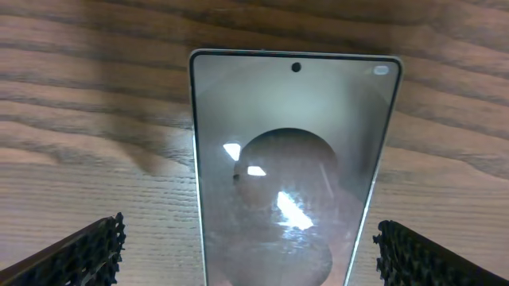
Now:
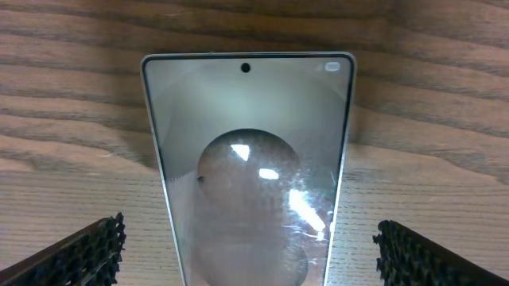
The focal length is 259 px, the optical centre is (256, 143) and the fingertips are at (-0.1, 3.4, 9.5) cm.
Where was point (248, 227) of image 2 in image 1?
[278, 226]
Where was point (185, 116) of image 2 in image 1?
[229, 113]
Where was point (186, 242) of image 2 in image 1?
[213, 240]
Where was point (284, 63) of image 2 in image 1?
[335, 64]
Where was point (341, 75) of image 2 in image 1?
[388, 78]
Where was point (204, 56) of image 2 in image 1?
[256, 53]
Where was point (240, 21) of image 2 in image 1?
[290, 21]
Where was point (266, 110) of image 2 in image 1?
[311, 111]
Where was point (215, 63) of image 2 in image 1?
[266, 61]
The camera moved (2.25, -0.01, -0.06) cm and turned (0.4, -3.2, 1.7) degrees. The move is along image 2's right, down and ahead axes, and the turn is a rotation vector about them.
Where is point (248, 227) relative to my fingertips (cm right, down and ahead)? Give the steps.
Same point in image 1: (278, 226)
Lens distortion: small
Without the rotation = (278, 226) rotated by (-0.4, 3.2, -1.7) degrees = (295, 228)
Parallax in x = 295 - 248 = 47 px
Pixels from centre = 295 - 256 = 39 px
Depth = (focal length * move right - pixels from centre * move ahead) / parallax = (259 * 2.25 - 39 * (-0.06)) / 47 = (582.75 - (-2.34)) / 47 = 585.09 / 47 = 12.4 cm
Right of the camera = (x - centre x) * depth / focal length = (248 - 256) * 12.4 / 259 = -0.4 cm
Down from the camera = (y - centre y) * depth / focal length = (227 - 143) * 12.4 / 259 = 4.0 cm
From the fingertips = (right, down, depth) - fingertips = (-0.4, 4.0, 12.4) - (-0.1, 3.4, 9.5) = (-0.3, 0.6, 2.9) cm
Would the fingertips close on that exact spot? no
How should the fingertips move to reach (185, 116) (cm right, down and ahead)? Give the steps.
Same point in image 1: (229, 113)
Lens distortion: small
Without the rotation = (229, 113) rotated by (-0.4, 3.2, -1.7) degrees = (243, 116)
Parallax in x = 243 - 185 = 58 px
Pixels from centre = 243 - 256 = -13 px
Depth = (focal length * move right - pixels from centre * move ahead) / parallax = (259 * 2.25 - (-13) * (-0.06)) / 58 = (582.75 - 0.78) / 58 = 581.97 / 58 = 10.0 cm
Right of the camera = (x - centre x) * depth / focal length = (185 - 256) * 10.0 / 259 = -2.7 cm
Down from the camera = (y - centre y) * depth / focal length = (116 - 143) * 10.0 / 259 = -1.0 cm
From the fingertips = (right, down, depth) - fingertips = (-2.7, -1.0, 10.0) - (-0.1, 3.4, 9.5) = (-2.6, -4.4, 0.5) cm
Would the fingertips close on that exact spot? no
